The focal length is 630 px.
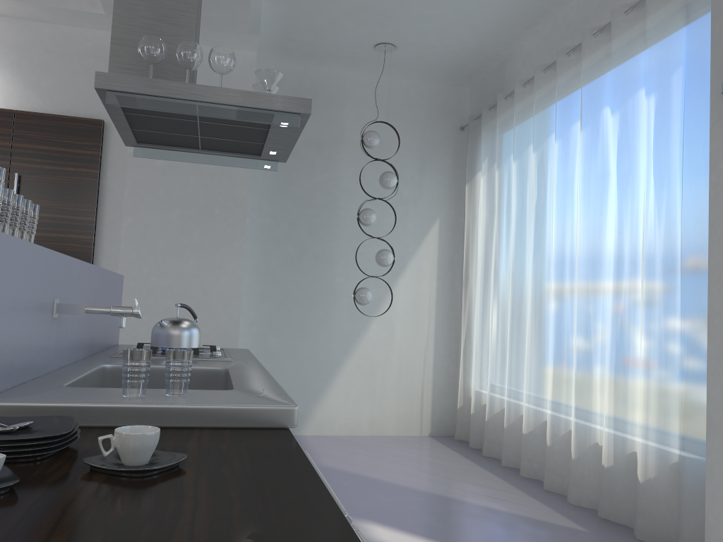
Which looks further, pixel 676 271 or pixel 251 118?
pixel 676 271

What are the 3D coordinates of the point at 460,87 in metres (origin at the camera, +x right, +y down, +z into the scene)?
(1.01, -1.86, 6.37)

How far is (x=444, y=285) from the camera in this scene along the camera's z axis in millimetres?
6214

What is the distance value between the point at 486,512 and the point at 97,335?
2.45 metres

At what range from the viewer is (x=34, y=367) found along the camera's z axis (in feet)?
6.06

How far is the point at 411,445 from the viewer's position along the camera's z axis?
559 cm

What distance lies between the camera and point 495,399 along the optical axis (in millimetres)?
5210

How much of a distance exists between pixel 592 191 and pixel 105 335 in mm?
3028

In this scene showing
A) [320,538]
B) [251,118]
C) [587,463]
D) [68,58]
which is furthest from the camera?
[68,58]

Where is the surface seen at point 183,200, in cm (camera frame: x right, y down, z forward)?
(-137, -54, 484)

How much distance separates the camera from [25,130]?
14.9 feet

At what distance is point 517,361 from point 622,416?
1.31 m

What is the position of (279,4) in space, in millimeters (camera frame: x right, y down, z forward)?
(-630, -2058, 4836)

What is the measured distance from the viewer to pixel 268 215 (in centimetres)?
585

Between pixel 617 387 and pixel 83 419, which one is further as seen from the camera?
pixel 617 387

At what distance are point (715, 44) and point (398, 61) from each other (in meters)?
3.23

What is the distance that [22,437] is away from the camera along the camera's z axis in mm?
1108

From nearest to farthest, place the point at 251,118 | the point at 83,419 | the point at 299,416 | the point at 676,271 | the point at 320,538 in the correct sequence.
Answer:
1. the point at 320,538
2. the point at 83,419
3. the point at 251,118
4. the point at 676,271
5. the point at 299,416

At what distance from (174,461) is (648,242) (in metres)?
3.06

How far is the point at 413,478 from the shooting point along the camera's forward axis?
4.45 m

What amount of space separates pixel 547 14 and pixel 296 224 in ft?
9.10

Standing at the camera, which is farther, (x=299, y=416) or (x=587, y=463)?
(x=299, y=416)

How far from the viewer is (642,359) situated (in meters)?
3.44
